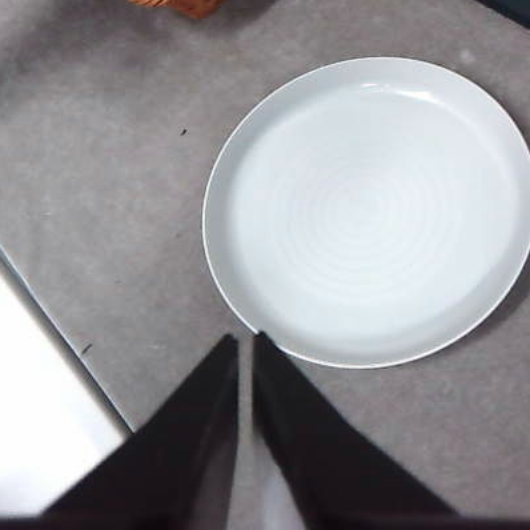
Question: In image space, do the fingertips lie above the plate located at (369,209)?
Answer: Nope.

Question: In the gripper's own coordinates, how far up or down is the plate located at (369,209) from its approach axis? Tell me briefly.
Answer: It's 5.4 cm down.

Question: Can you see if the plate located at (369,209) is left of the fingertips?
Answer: nope

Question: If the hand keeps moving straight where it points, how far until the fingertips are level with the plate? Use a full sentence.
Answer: Moving straight along its axis, the tool tip reaches the level of the plate after 22.0 cm.

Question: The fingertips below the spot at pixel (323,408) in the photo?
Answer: Nope.

